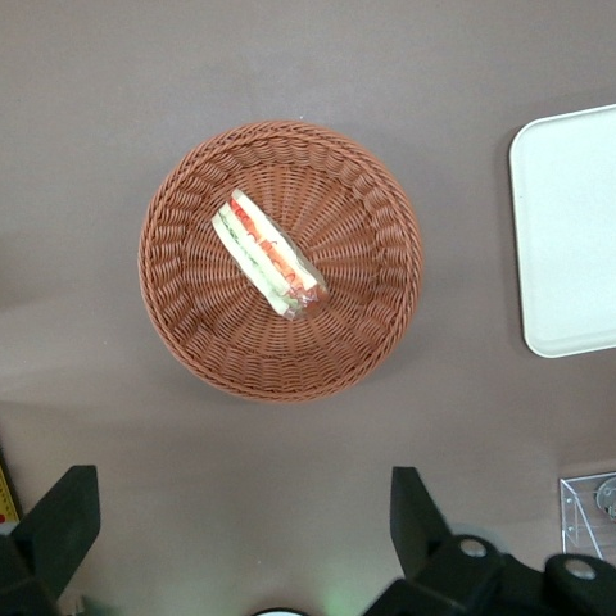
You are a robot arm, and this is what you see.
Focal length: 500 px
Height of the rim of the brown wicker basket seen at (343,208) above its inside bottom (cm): 5
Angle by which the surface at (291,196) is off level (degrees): 2
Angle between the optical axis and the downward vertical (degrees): 13
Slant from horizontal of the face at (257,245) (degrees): 43
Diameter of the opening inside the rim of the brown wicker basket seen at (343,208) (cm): 27
